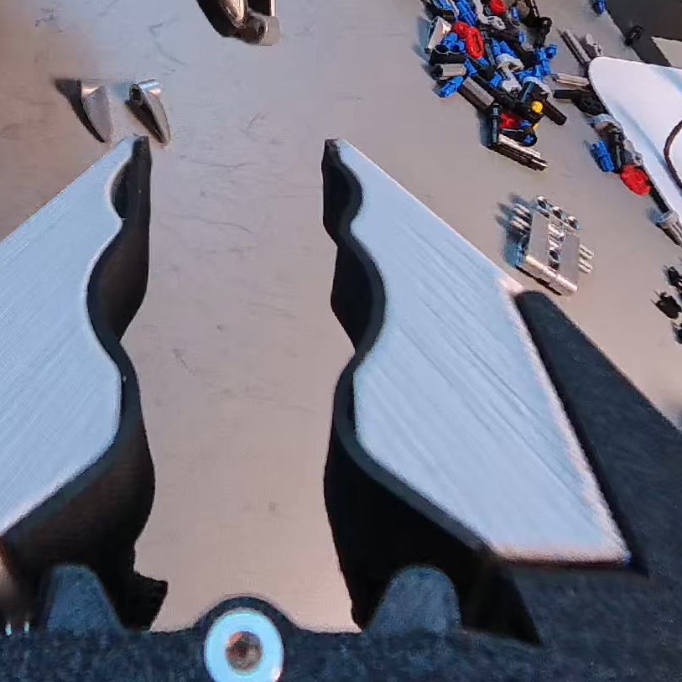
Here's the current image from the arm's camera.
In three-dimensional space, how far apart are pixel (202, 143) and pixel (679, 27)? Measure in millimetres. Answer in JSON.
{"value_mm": 415}
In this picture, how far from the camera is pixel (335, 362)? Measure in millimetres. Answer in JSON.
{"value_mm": 214}
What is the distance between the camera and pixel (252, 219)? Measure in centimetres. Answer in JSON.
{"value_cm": 21.9}
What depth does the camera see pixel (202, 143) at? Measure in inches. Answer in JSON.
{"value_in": 8.6}
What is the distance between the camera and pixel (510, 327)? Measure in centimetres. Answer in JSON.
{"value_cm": 9.4}
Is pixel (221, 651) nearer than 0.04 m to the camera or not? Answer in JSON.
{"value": false}
